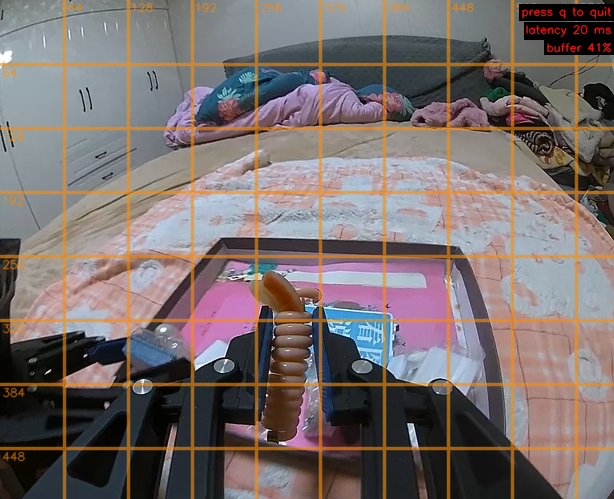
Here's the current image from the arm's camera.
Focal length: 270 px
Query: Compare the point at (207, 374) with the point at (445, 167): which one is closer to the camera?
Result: the point at (207, 374)
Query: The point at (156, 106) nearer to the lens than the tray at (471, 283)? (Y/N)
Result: N
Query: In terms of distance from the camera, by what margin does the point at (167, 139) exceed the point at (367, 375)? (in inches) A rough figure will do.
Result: 53 inches
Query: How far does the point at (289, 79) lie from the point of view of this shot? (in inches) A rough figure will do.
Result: 53 inches
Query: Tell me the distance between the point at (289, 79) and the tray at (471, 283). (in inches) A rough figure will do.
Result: 61 inches
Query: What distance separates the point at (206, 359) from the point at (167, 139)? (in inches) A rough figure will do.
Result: 65 inches
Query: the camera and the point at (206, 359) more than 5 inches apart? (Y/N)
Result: Y
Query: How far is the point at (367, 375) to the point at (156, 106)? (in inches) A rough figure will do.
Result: 114 inches
